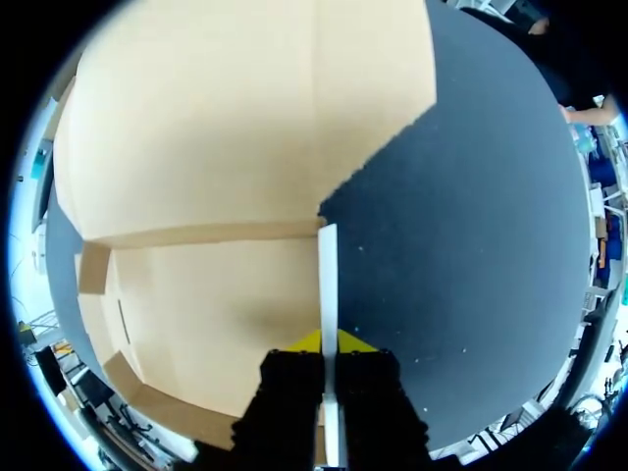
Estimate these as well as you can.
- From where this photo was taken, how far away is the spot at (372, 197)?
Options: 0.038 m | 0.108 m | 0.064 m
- 0.108 m
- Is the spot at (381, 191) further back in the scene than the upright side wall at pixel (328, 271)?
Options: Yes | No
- Yes
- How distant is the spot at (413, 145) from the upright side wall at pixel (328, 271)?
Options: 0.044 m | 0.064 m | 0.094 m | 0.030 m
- 0.094 m
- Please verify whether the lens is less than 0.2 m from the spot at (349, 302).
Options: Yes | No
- Yes
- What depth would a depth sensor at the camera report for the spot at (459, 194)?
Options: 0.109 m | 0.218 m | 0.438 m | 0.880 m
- 0.109 m
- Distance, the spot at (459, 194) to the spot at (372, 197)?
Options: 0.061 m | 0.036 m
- 0.061 m
